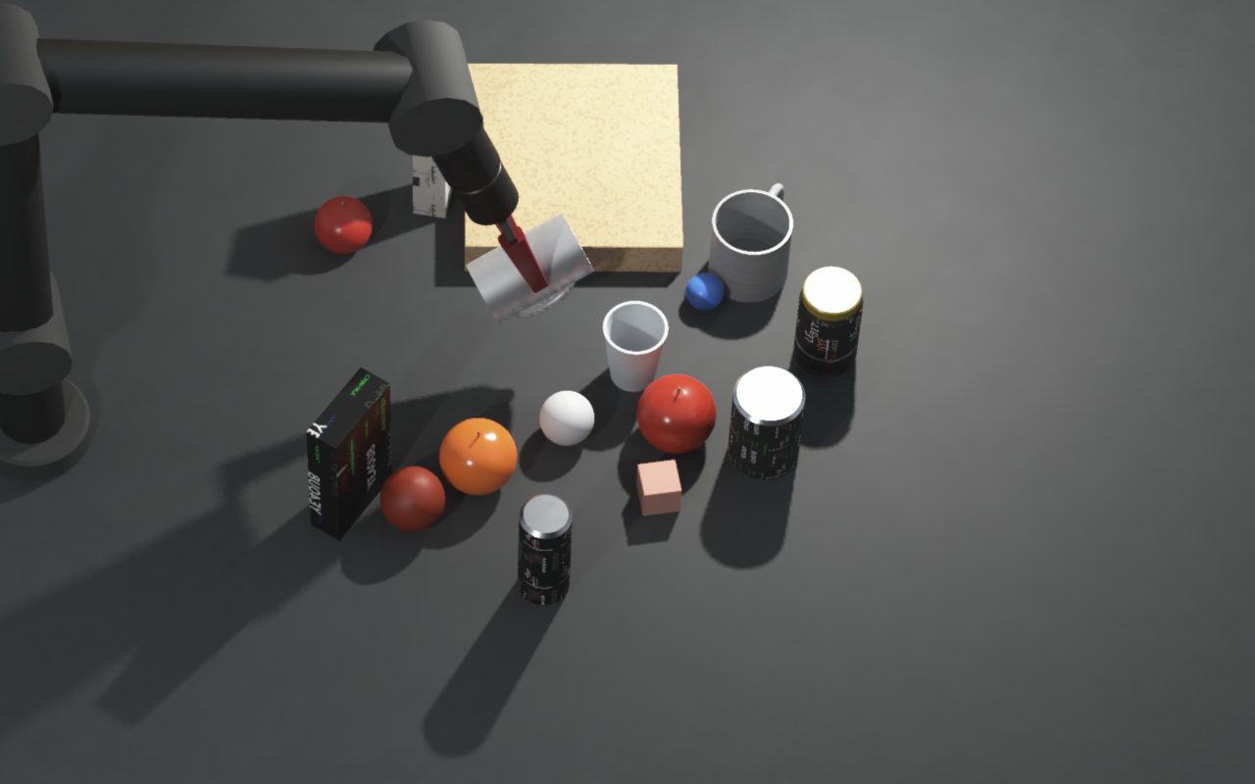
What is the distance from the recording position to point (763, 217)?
185.98 inches

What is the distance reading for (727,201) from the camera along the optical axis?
468.8 cm

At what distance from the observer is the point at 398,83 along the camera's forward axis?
4.25 meters

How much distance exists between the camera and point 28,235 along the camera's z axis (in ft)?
13.97

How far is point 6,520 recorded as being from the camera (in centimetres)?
453.0

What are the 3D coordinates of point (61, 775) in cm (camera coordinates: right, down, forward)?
(-55.8, 37.8, 436.5)

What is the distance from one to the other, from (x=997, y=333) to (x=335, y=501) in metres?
0.75

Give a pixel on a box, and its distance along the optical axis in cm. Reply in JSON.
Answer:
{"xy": [349, 453], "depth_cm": 442.9}

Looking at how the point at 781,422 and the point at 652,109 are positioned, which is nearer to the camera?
the point at 781,422

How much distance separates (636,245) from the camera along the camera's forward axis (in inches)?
184.97

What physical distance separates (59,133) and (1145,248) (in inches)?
46.61

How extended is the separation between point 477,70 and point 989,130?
0.56 meters

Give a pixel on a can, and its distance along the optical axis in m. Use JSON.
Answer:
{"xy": [766, 422], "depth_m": 4.500}

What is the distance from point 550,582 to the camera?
4.46m

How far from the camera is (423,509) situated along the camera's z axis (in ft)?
14.74

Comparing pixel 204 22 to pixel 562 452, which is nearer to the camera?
pixel 562 452

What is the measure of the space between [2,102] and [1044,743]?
1222mm

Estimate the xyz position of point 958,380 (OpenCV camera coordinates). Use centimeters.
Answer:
(34.9, -1.2, 466.9)
